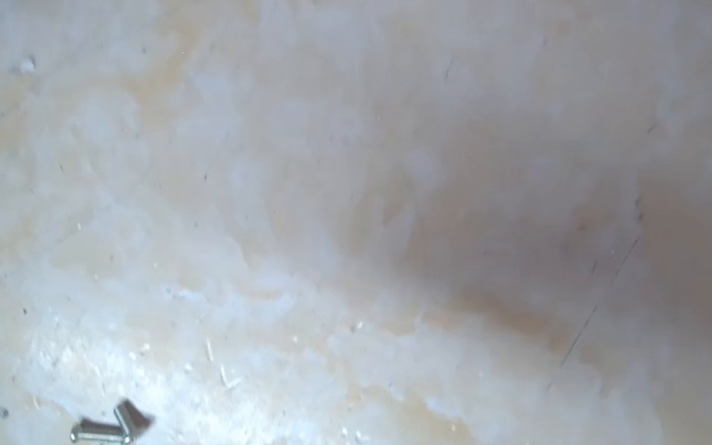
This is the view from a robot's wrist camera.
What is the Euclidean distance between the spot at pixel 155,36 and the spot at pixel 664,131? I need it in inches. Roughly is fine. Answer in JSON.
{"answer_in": 8}
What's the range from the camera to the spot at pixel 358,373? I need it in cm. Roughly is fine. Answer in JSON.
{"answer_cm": 20}
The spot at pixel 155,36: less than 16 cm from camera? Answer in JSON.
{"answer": false}
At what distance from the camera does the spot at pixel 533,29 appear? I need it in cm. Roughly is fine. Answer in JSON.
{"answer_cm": 21}
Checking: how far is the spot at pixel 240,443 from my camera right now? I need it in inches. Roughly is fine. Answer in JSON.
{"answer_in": 8}
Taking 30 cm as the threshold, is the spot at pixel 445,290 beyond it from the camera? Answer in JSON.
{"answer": false}
